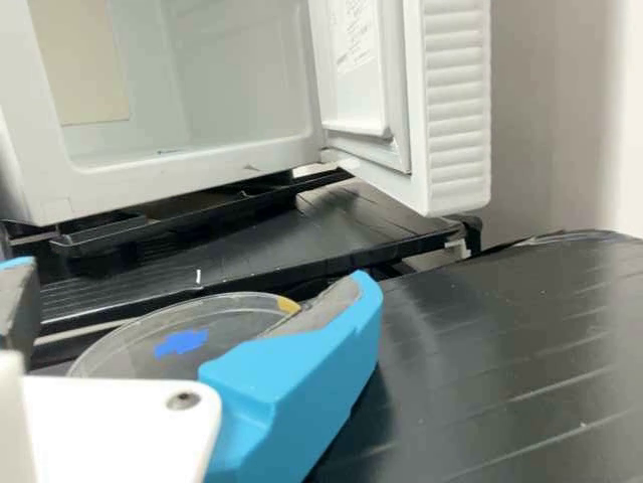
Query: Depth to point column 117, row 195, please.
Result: ~337mm
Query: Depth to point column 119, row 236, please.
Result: ~322mm
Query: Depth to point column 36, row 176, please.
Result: ~315mm
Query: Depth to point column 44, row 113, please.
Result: ~314mm
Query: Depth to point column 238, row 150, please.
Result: ~388mm
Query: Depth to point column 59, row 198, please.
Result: ~321mm
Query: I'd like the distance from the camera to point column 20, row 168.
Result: ~310mm
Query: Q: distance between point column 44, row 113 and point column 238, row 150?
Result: ~143mm
